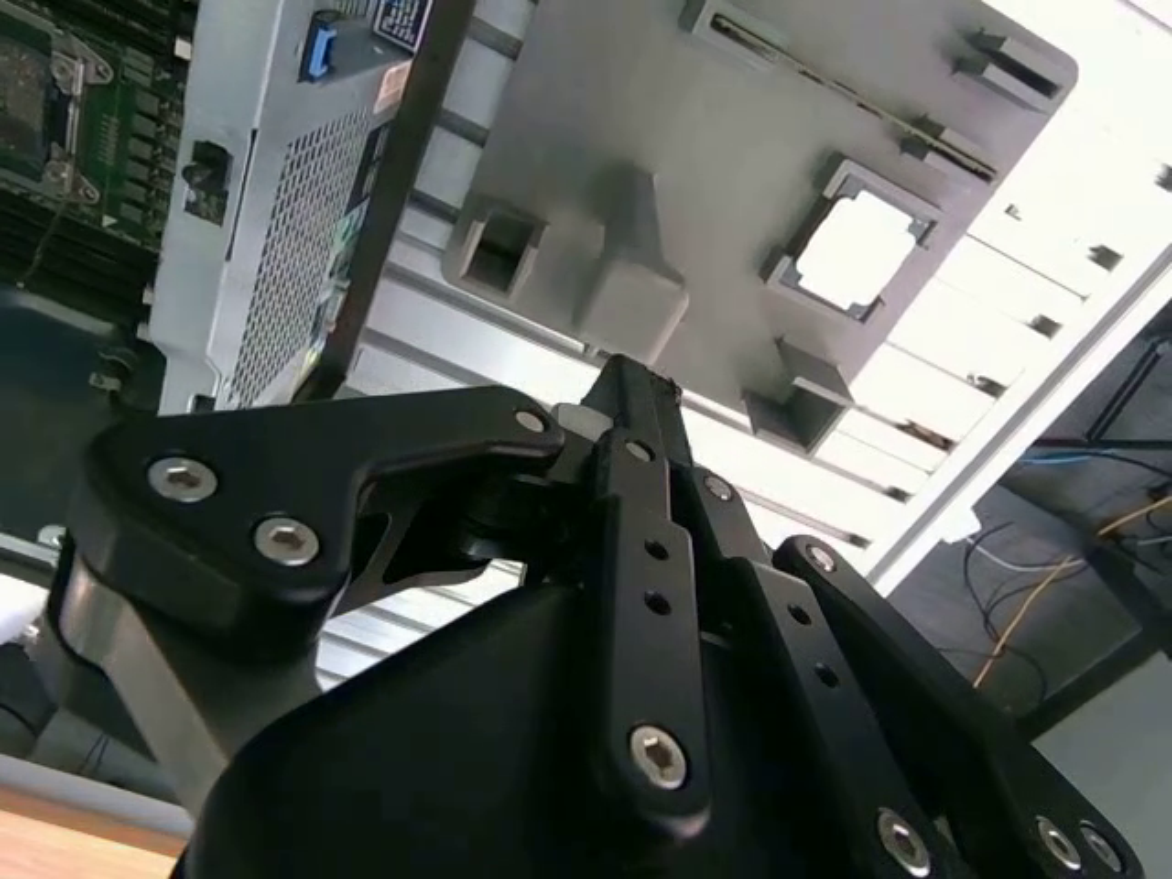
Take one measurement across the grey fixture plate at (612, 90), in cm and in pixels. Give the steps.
Actual span ≈ 21.6 cm
Edges: (520, 55), (950, 246)
Span in the image = sqrt((950 - 520)^2 + (246 - 55)^2) = 471 px
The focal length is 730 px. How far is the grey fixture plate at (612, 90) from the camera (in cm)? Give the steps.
Depth = focal length * actual span / span in the image = 730 * 21.6 / 471 = 33.5 cm
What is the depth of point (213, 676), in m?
0.067
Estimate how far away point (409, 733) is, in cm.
6.2
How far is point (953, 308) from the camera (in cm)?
36.4
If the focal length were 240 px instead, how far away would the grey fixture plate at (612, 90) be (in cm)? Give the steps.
Depth = focal length * actual span / span in the image = 240 * 21.6 / 471 = 11.0 cm
